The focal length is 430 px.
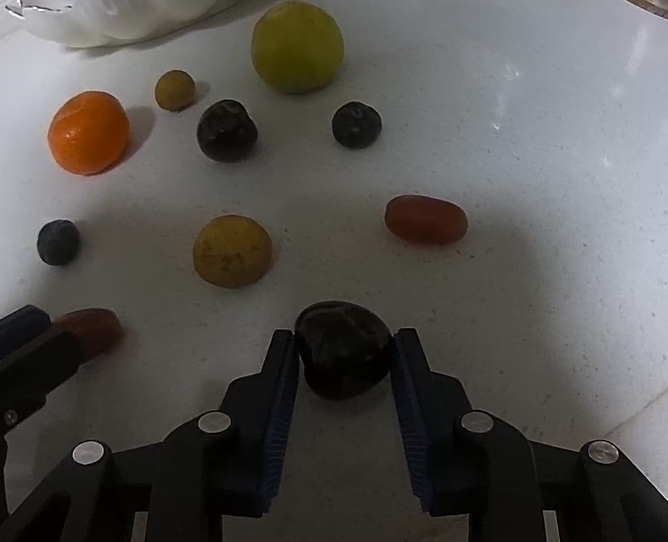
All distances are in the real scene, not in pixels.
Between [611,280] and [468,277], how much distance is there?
2.29 inches

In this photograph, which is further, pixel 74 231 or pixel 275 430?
pixel 74 231

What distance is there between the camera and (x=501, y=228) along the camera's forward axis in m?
0.15

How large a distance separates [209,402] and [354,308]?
5.9 centimetres

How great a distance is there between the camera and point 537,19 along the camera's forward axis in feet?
0.77

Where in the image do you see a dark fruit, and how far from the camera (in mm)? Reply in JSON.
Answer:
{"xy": [343, 350], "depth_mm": 112}

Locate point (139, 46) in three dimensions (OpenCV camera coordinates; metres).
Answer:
(-0.150, -0.166, 0.265)

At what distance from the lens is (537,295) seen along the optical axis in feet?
0.46

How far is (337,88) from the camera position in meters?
0.21

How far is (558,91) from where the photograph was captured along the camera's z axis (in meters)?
0.19

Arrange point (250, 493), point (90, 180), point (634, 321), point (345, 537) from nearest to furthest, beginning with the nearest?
1. point (250, 493)
2. point (345, 537)
3. point (634, 321)
4. point (90, 180)

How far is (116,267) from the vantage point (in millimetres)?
165

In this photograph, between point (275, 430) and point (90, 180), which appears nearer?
point (275, 430)

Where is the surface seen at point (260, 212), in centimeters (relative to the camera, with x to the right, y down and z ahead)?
(-3.0, -2.4, 17.1)

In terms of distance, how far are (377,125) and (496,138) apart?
56 millimetres

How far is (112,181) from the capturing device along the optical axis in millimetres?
192

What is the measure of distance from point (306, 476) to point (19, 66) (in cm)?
43.4

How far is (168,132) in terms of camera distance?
0.672 feet
